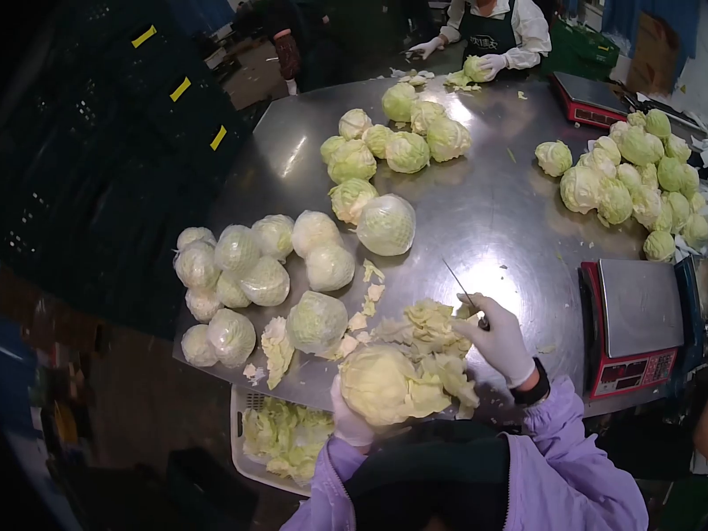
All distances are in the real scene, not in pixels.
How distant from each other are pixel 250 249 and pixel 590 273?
0.79m

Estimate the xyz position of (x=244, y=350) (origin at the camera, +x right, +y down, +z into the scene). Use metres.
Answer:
(-0.278, 0.211, 0.618)

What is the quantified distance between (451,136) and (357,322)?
0.55 m

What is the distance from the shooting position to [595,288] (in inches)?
16.12

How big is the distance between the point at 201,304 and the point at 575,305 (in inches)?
38.26

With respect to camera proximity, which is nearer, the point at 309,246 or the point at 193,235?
the point at 309,246

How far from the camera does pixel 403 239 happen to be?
591 mm

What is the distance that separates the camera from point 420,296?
0.60 m

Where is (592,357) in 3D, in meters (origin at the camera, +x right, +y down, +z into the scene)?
(0.519, 0.212, 0.403)

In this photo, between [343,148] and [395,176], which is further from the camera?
[395,176]

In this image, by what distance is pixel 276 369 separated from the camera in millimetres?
612

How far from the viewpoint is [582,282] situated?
0.48m

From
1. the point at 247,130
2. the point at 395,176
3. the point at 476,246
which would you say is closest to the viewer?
the point at 476,246

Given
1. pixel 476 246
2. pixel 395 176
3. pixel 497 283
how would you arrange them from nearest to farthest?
pixel 497 283 → pixel 476 246 → pixel 395 176

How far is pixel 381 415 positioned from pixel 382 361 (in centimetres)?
7.3

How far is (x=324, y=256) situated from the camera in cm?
61.9

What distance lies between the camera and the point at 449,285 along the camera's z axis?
593 mm

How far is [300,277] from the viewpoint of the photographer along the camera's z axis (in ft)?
2.45

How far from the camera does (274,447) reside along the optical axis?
2.640ft

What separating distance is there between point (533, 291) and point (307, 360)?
571 mm

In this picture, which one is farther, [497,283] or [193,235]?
[193,235]

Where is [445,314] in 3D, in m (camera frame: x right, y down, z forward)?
(0.194, 0.105, 0.553)

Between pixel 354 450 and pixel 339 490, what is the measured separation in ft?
0.34
